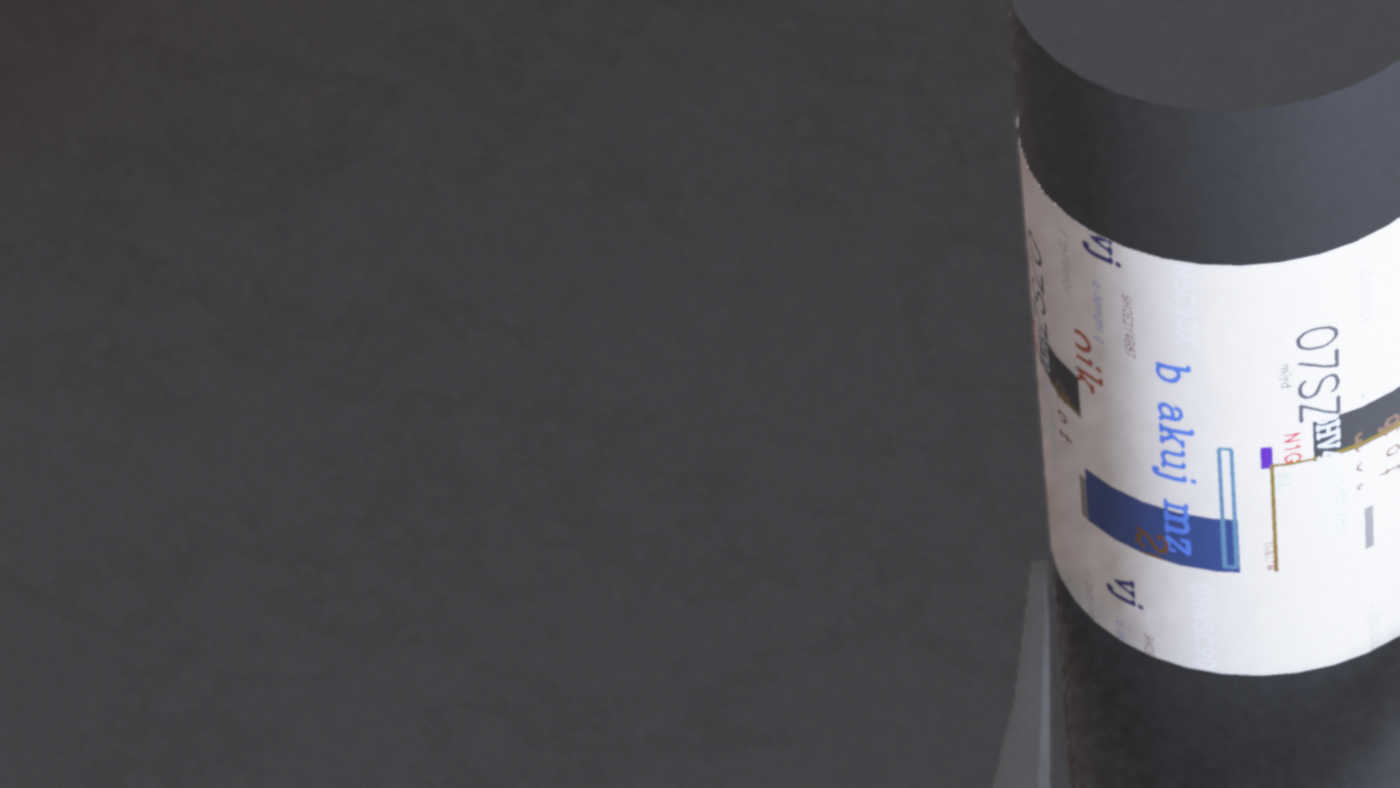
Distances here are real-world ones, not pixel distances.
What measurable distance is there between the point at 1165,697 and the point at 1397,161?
0.493 ft

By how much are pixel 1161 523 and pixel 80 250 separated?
5.293ft

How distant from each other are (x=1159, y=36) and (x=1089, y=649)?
16.8 centimetres

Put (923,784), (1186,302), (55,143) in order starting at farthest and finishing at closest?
(55,143) → (923,784) → (1186,302)

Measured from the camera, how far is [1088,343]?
3.948ft

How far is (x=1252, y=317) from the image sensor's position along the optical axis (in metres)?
1.178

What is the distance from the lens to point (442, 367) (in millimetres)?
2760

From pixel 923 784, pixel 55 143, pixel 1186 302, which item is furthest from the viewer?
pixel 55 143

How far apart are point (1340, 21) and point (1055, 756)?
4.820 feet

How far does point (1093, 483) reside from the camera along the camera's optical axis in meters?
1.232

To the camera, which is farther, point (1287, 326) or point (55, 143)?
point (55, 143)

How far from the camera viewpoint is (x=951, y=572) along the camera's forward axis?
2.696 metres

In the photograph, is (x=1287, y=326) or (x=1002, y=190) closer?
(x=1287, y=326)

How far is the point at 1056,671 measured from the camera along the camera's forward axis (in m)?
2.652

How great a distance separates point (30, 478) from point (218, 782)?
8.16 inches

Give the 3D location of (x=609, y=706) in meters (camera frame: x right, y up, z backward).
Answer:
(-0.038, -0.133, -2.592)

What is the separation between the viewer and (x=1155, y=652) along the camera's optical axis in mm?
1254

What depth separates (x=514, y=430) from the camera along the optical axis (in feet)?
8.962

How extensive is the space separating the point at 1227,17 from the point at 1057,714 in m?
1.485

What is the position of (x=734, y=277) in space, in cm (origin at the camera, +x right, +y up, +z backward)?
(1.6, 5.4, -284.6)

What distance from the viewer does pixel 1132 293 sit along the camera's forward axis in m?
1.183

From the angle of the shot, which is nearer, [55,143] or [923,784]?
[923,784]

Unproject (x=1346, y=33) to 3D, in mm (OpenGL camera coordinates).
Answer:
(122, 68, -1153)
